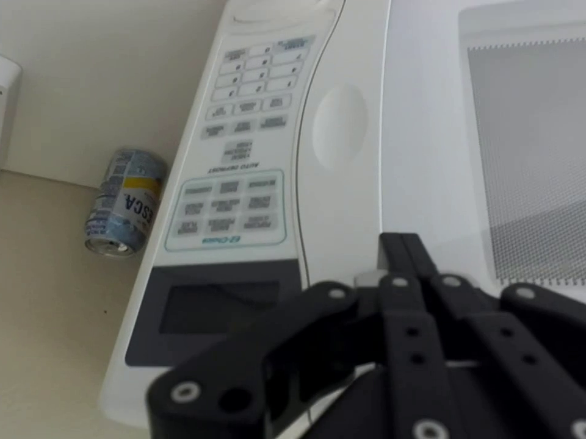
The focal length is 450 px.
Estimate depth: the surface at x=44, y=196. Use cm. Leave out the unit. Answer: 61.7
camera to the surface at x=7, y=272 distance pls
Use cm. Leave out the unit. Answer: 56.5
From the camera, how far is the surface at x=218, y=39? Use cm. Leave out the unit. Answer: 31.6
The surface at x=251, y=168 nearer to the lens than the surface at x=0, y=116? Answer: Yep
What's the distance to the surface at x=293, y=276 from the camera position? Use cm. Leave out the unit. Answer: 20.0
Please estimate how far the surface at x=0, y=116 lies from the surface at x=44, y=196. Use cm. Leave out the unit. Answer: 16.2
